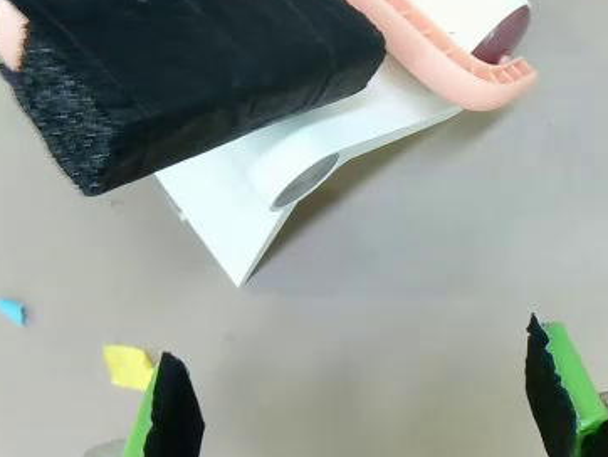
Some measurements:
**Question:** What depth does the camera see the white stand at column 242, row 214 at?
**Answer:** 21.4 centimetres

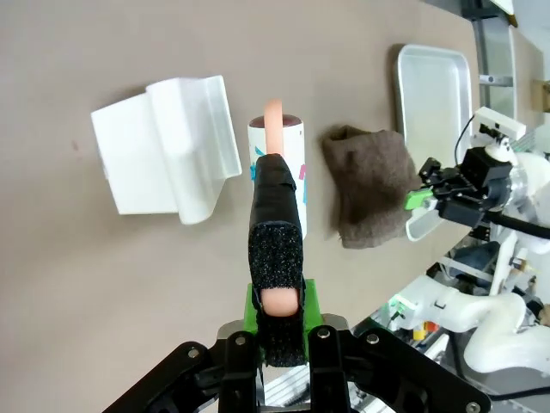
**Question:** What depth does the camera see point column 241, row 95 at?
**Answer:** 32.4 centimetres

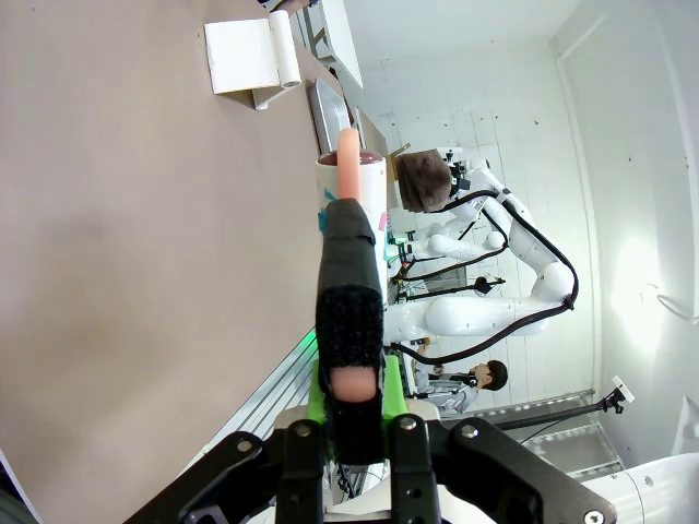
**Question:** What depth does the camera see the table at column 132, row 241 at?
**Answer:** 27.8 centimetres

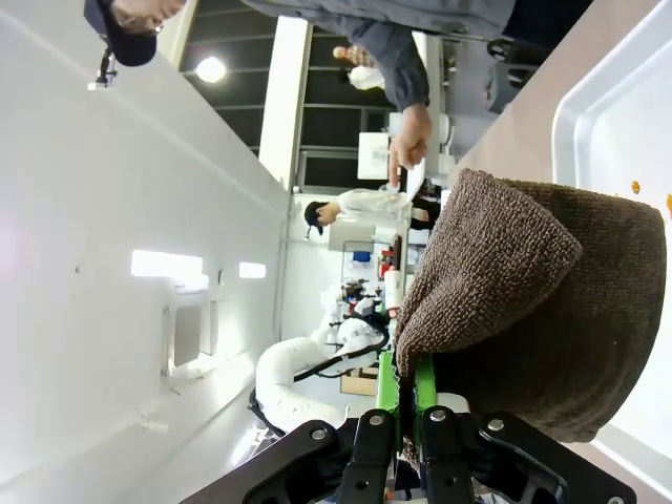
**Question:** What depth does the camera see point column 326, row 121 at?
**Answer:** 611.2 centimetres

